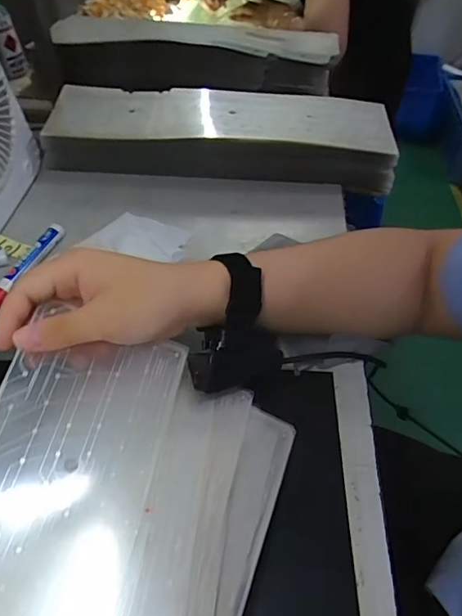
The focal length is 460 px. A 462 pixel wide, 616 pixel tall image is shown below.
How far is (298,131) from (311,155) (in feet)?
0.113

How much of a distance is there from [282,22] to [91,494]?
984mm

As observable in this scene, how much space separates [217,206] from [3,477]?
0.381 metres

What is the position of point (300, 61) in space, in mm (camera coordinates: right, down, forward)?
(98, -347, 652)

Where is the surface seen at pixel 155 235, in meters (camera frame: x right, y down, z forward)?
(-0.083, -0.080, 0.511)

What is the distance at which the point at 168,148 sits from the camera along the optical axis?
0.555m

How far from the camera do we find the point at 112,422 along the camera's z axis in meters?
0.316

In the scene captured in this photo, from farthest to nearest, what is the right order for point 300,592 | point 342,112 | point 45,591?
point 342,112
point 300,592
point 45,591

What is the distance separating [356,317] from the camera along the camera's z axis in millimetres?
399

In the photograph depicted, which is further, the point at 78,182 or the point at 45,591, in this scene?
the point at 78,182

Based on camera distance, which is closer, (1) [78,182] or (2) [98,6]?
(1) [78,182]

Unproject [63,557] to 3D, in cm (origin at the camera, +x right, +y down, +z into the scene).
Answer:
(-9.6, 14.3, 26.5)

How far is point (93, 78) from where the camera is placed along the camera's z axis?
698mm

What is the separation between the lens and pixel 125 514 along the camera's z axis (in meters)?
0.283

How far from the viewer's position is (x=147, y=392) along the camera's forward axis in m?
0.332

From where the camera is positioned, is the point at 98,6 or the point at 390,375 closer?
the point at 390,375

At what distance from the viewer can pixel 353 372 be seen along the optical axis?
40.6 centimetres

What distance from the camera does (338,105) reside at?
23.60 inches

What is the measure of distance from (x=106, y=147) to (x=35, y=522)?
432 mm

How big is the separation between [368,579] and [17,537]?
0.221 metres

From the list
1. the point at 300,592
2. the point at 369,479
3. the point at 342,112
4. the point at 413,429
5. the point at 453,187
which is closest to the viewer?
the point at 300,592

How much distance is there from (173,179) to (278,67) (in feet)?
0.766

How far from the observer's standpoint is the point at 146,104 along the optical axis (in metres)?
0.602
